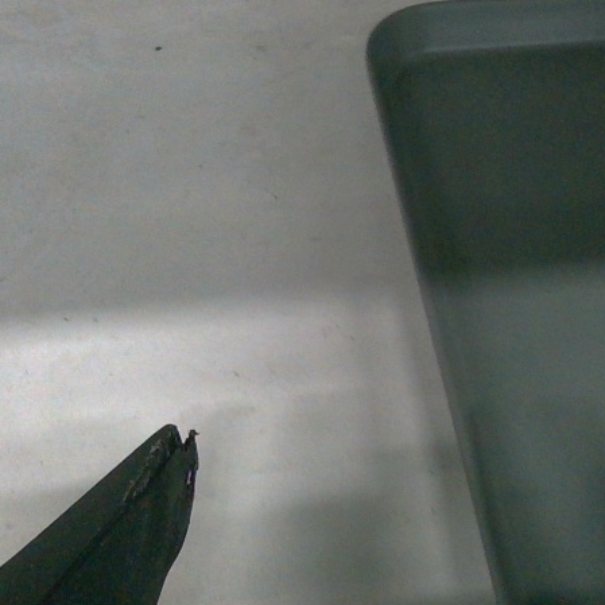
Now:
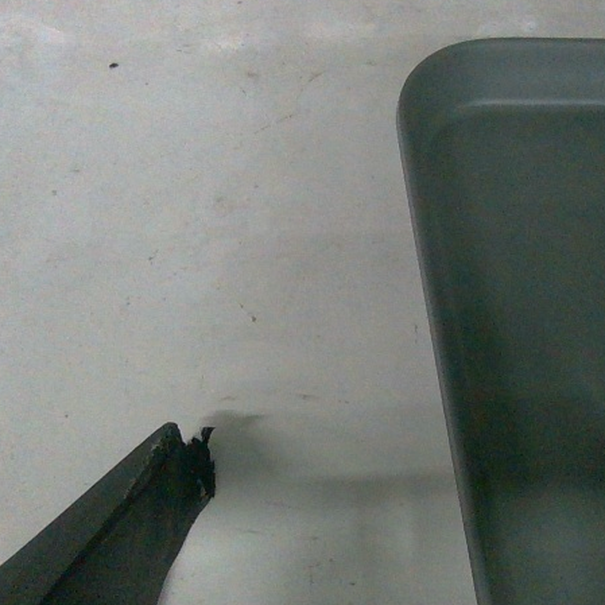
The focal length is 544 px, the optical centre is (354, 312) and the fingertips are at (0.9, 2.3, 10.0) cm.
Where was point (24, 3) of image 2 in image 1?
[87, 12]
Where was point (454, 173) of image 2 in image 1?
[415, 107]
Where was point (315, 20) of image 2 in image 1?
[304, 7]
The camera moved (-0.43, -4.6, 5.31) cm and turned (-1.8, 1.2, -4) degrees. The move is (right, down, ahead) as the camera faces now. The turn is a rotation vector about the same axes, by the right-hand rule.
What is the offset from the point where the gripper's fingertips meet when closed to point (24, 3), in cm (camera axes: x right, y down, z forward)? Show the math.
Match in image 1: (87, 12)
Lens distortion: small
Without the rotation = (87, 12) rotated by (1.8, -1.2, 4) degrees = (90, -33)
Parallax in x = 90 - 24 = 66 px
Pixels from centre = 90 - 354 = -264 px
Depth = (focal length * move right - pixels from centre * move ahead) / parallax = (544 * (-0.43) - (-264) * 5.31) / 66 = (-233.92 - (-1401.84)) / 66 = 1167.92 / 66 = 17.7 cm
Right of the camera = (x - centre x) * depth / focal length = (24 - 354) * 17.7 / 544 = -10.7 cm
Down from the camera = (y - centre y) * depth / focal length = (3 - 312) * 17.7 / 544 = -10.1 cm
From the fingertips = (right, down, depth) - fingertips = (-10.7, -10.1, 17.7) - (0.9, 2.3, 10.0) = (-11.6, -12.4, 7.7) cm
Between the fingers? no
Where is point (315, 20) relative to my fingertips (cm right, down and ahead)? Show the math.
Match in image 1: (304, 7)
Lens distortion: small
Without the rotation = (304, 7) rotated by (1.8, -1.2, 4) degrees = (314, -20)
Parallax in y = -20 - 20 = -40 px
Pixels from centre = -20 - 312 = -332 px
Depth = (focal length * move down - pixels from centre * move ahead) / parallax = (544 * (-4.6) - (-332) * 5.31) / (-40) = (-2502.4 - (-1762.92)) / (-40) = -739.48 / (-40) = 18.5 cm
Right of the camera = (x - centre x) * depth / focal length = (315 - 354) * 18.5 / 544 = -1.3 cm
Down from the camera = (y - centre y) * depth / focal length = (20 - 312) * 18.5 / 544 = -9.9 cm
From the fingertips = (right, down, depth) - fingertips = (-1.3, -9.9, 18.5) - (0.9, 2.3, 10.0) = (-2.2, -12.2, 8.5) cm
Between the fingers? no
